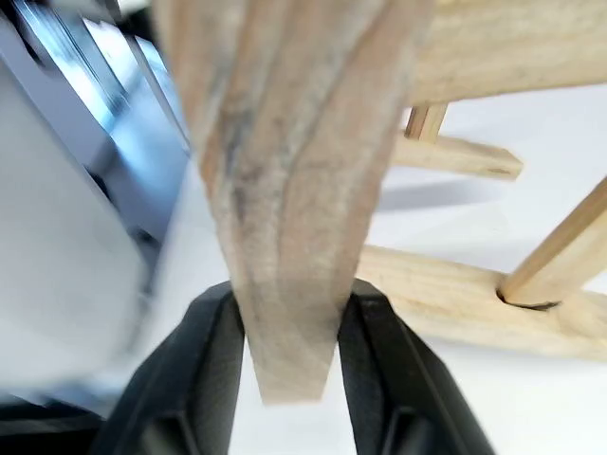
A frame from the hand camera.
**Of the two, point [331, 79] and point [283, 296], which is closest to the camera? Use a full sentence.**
In this photo, of point [331, 79] and point [283, 296], the one closer to the camera is point [331, 79].

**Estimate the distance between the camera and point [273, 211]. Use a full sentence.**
Point [273, 211] has a depth from the camera of 60 millimeters.

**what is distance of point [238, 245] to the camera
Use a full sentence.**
Point [238, 245] appears at a camera distance of 64 millimeters.

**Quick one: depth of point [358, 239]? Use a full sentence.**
In camera coordinates, point [358, 239] has a depth of 64 millimeters.

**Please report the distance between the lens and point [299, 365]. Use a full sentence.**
The photo places point [299, 365] at a depth of 100 millimeters.

